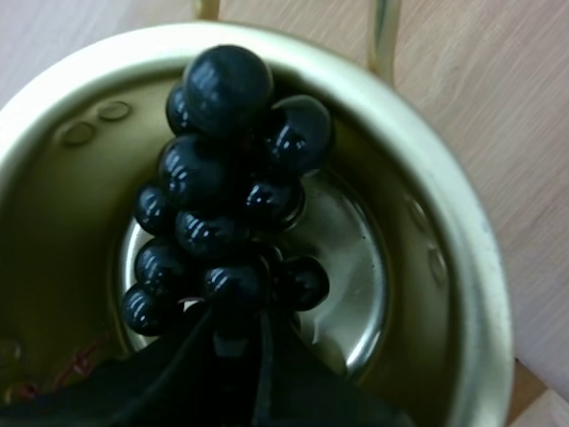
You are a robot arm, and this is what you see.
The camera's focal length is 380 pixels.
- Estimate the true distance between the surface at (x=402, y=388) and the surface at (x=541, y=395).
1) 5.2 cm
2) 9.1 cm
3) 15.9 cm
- 1)
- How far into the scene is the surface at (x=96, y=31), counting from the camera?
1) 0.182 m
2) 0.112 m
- 1)
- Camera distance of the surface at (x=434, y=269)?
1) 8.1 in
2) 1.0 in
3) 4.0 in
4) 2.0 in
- 3)
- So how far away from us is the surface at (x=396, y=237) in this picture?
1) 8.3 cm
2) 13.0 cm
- 2)
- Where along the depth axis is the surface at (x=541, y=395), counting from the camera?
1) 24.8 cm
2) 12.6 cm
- 2)
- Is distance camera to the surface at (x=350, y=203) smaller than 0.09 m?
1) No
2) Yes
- 1)
